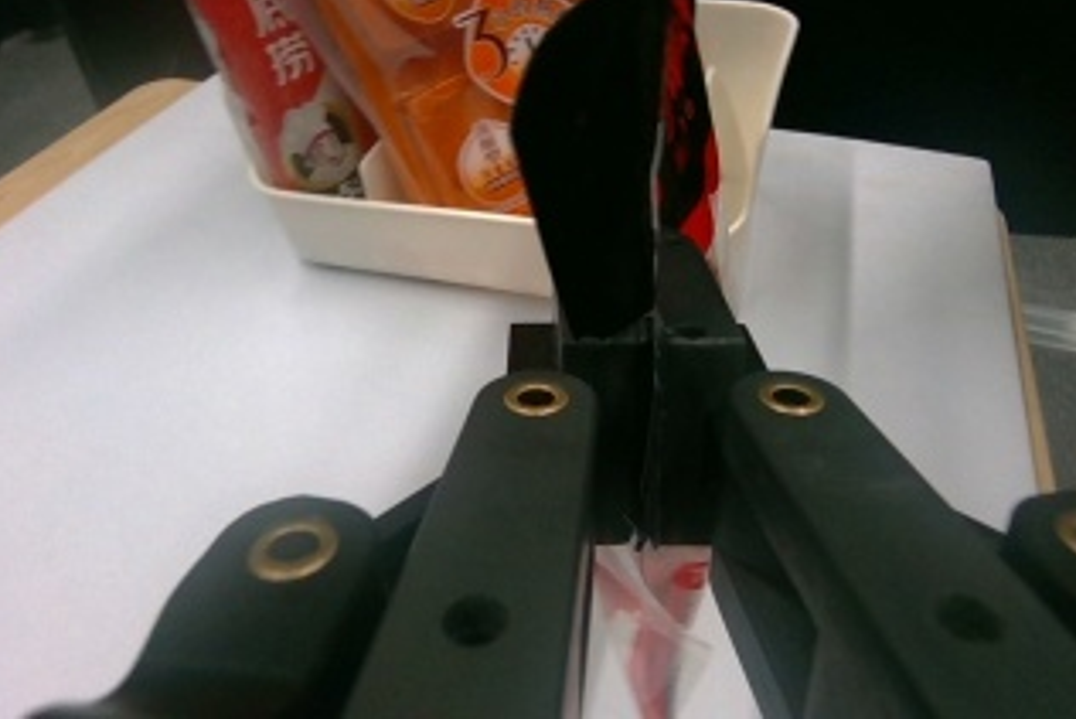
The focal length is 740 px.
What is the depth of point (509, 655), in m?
0.05
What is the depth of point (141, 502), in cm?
27.1
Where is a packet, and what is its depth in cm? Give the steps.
Location: (304, 131)
Edges: (218, 65), (313, 17)
Size in pixels = √((313 − 218)² + (65 − 17)²) = 106 px
Physical size ≈ 4.2 cm
Depth = focal length × physical size ÷ size in pixels = 740 × 4.2 ÷ 106 = 29.3 cm
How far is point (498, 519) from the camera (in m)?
0.06
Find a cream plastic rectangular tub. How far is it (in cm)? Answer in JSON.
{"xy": [362, 233], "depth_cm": 33.0}
